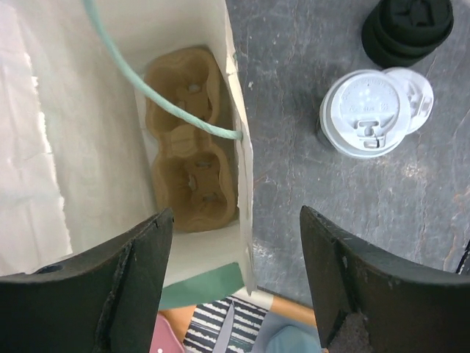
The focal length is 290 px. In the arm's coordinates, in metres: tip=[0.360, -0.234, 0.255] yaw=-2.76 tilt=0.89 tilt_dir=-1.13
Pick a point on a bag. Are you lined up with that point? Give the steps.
Bag: pixel (78, 146)
Going straight down, the gripper lands at: (251, 193)
Error right in the image ≈ -0.122 m
Error up in the image ≈ 0.042 m
Image right, in the arm's axes = (cos(yaw), sin(yaw)) = (cos(-2.76), sin(-2.76)) = (-0.928, -0.372)
Image up, in the arm's axes = (-sin(yaw), cos(yaw)) = (0.372, -0.928)
Move = error right · image right + error up · image up = -0.122 · (-0.928, -0.372) + 0.042 · (0.372, -0.928) = (0.129, 0.006) m
Target = tip + move = (0.360, -0.234) + (0.129, 0.006) = (0.489, -0.228) m
Length of the move = √(0.129² + 0.006²) = 0.129 m
Lined up (within 0.02 m)? 0.129 ≥ 0.02, so no
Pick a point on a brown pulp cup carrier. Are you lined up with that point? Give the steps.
Brown pulp cup carrier: pixel (192, 178)
Going straight down, the gripper lands at: (251, 193)
Error right in the image ≈ -0.077 m
Error up in the image ≈ 0.021 m
Image right, in the arm's axes = (cos(yaw), sin(yaw)) = (cos(-2.76), sin(-2.76)) = (-0.928, -0.372)
Image up, in the arm's axes = (-sin(yaw), cos(yaw)) = (0.372, -0.928)
Move = error right · image right + error up · image up = -0.077 · (-0.928, -0.372) + 0.021 · (0.372, -0.928) = (0.079, 0.009) m
Target = tip + move = (0.360, -0.234) + (0.079, 0.009) = (0.439, -0.225) m
Length of the move = √(0.079² + 0.009²) = 0.080 m
Lined up (within 0.02 m)? 0.080 ≥ 0.02, so no
